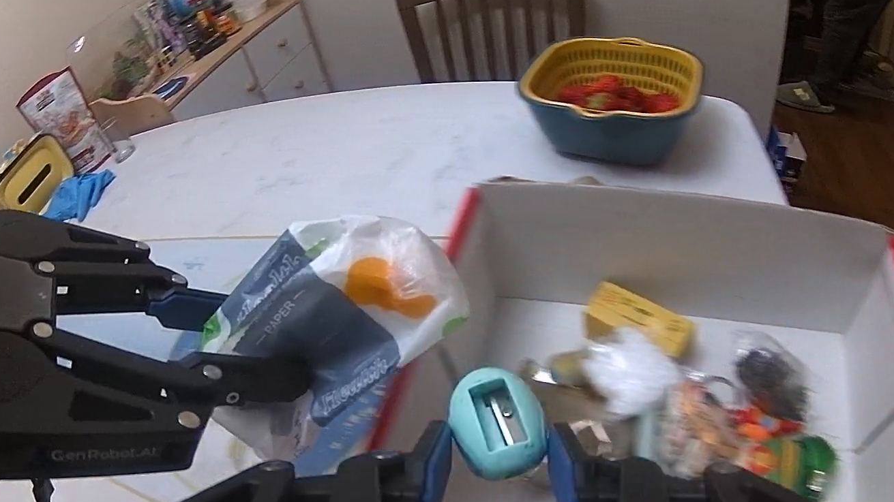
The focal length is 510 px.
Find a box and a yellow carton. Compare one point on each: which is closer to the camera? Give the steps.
Box: pixel (773, 246), depth ≈ 29.3 cm
Yellow carton: pixel (640, 318), depth ≈ 32.9 cm
Compare the depths: 29.3 < 32.9
Answer: box
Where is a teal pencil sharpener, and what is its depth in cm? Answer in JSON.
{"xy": [499, 419], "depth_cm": 14.1}
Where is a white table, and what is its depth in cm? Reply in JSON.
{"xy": [322, 151], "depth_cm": 58.5}
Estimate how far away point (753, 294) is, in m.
0.329
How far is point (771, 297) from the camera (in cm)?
32.4
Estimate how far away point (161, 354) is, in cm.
41.7
